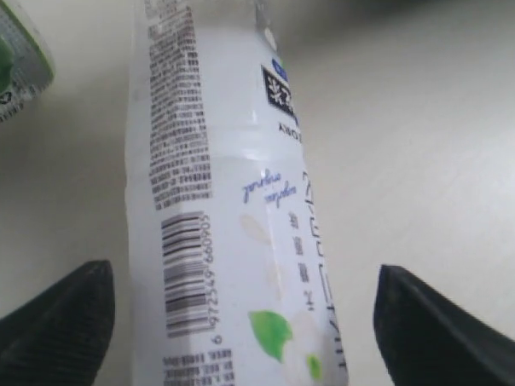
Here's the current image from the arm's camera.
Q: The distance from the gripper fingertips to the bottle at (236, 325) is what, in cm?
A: 1.8 centimetres
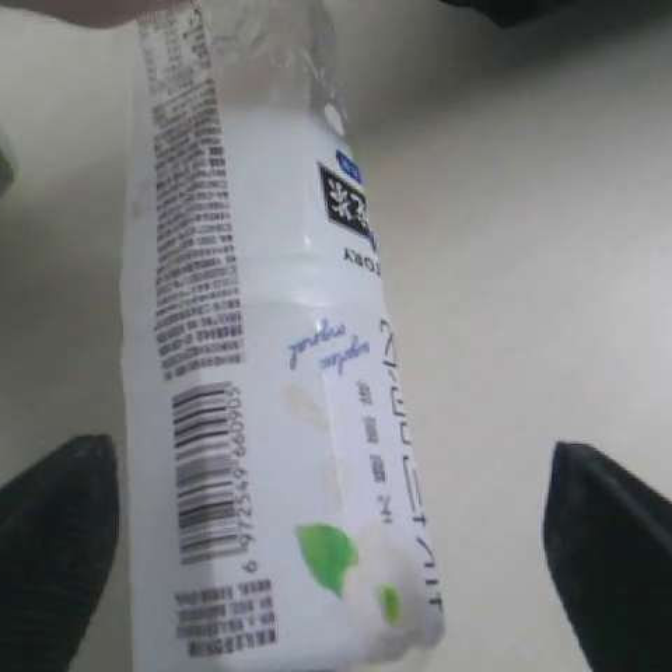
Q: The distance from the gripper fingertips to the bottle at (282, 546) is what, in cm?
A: 1.4 centimetres
